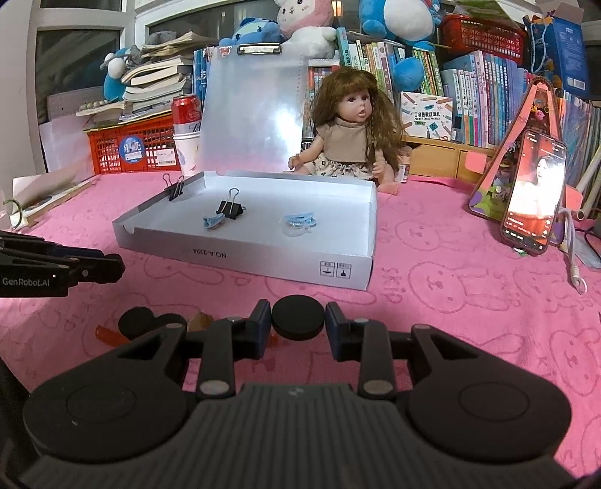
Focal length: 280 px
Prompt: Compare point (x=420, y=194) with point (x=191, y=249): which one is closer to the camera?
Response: Point (x=191, y=249)

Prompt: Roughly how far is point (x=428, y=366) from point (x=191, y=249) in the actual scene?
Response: 0.248m

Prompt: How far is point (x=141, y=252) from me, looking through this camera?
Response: 0.293m

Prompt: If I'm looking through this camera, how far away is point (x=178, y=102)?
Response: 0.500m

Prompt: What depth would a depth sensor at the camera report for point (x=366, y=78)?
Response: 0.427m

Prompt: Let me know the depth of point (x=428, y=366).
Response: 0.063m

